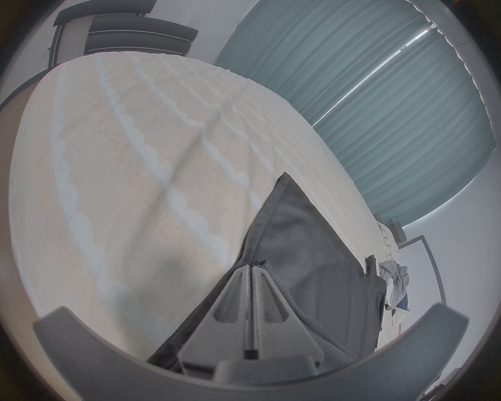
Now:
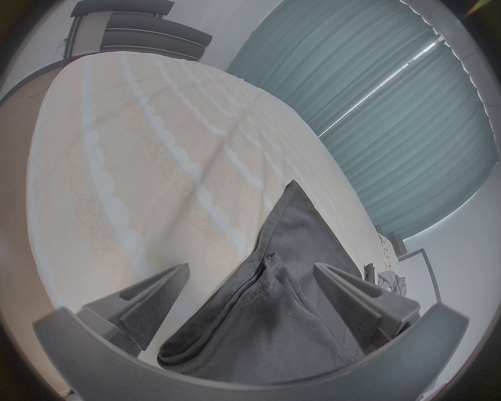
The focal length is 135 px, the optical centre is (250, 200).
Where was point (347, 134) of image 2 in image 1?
[342, 122]
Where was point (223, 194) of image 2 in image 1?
[200, 195]
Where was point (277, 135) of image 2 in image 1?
[266, 125]
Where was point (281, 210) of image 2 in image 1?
[271, 207]
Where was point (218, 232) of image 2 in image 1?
[194, 241]
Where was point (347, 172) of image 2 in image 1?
[344, 160]
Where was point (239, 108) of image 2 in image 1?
[223, 99]
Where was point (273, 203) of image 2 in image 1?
[262, 200]
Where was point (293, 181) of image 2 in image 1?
[285, 173]
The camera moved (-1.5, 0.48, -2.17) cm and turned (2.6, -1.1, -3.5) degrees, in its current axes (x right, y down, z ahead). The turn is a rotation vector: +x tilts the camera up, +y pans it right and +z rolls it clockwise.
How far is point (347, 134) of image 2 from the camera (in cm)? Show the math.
Match in image 1: (342, 122)
Lens distortion: too large to triangulate
Depth ≈ 112.1 cm
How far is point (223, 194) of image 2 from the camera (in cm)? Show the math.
Match in image 1: (200, 195)
Lens distortion: small
Corrected for the turn = (200, 195) rotated by (-2.6, 1.1, 3.5) degrees = (203, 198)
Disparity in x = 203 − 223 = -20 px
Pixels from centre = 203 − 250 = -47 px
Depth = (focal length × move right − pixels from centre × move ahead) ÷ disparity = (135 × (-1.5) − (-47) × (-2.17)) ÷ (-20) = (-202.5 − 101.99) ÷ (-20) = -304.49 ÷ (-20) = 15.2 cm
